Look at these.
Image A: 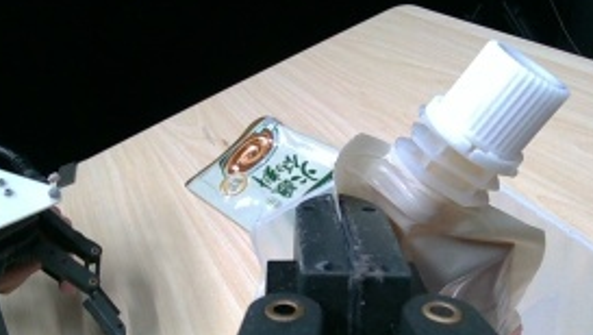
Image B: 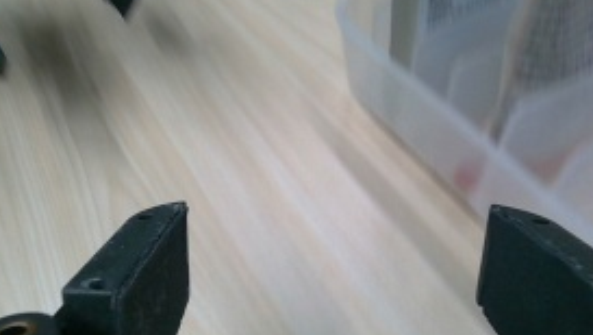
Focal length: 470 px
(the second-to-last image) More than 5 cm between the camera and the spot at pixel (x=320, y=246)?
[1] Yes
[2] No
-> [1] Yes
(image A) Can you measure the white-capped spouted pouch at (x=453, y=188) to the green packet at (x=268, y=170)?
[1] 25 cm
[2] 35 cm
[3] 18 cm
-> [2] 35 cm
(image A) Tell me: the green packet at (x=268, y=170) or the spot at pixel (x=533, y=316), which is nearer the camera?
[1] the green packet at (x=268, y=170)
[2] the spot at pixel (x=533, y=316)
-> [2] the spot at pixel (x=533, y=316)
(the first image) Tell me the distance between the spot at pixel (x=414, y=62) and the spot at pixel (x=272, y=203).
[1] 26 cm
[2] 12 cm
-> [1] 26 cm
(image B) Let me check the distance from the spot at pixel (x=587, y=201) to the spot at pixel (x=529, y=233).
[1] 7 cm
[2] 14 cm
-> [2] 14 cm
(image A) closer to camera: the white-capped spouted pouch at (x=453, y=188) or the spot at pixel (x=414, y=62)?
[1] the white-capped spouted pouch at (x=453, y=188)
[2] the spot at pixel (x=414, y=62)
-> [1] the white-capped spouted pouch at (x=453, y=188)
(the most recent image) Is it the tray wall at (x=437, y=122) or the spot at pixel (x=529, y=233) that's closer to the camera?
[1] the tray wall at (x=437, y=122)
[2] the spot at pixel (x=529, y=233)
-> [2] the spot at pixel (x=529, y=233)
